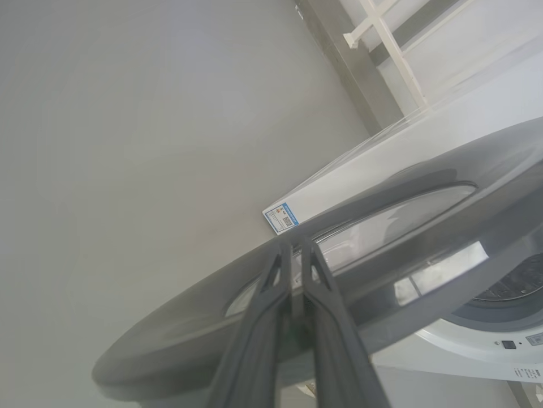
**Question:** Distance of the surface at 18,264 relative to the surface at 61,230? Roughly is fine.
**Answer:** 89 millimeters

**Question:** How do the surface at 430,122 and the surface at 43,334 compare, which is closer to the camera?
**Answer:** the surface at 430,122

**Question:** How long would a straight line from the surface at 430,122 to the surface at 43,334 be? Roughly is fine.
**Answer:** 747 millimeters

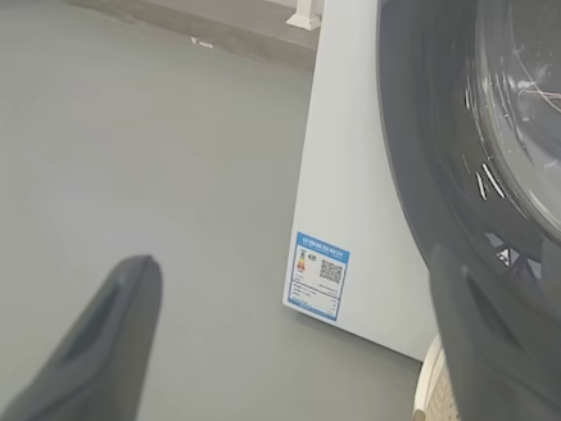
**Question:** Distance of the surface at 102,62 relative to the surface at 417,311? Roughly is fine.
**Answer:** 895 millimeters

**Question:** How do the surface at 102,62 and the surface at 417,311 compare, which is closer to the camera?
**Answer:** the surface at 417,311

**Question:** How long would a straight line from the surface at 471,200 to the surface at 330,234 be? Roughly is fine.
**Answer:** 193 millimeters

